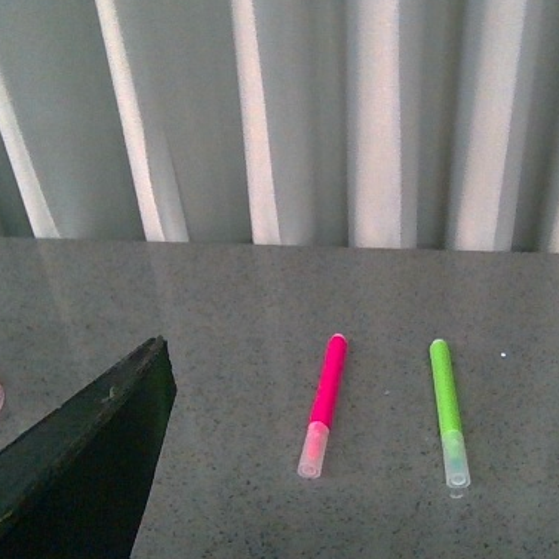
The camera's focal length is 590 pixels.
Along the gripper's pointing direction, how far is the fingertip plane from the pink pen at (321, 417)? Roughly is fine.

22 cm.

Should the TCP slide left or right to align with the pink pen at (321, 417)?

Left.

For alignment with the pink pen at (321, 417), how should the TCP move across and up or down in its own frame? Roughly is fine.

3 cm to the left / 26 cm down.

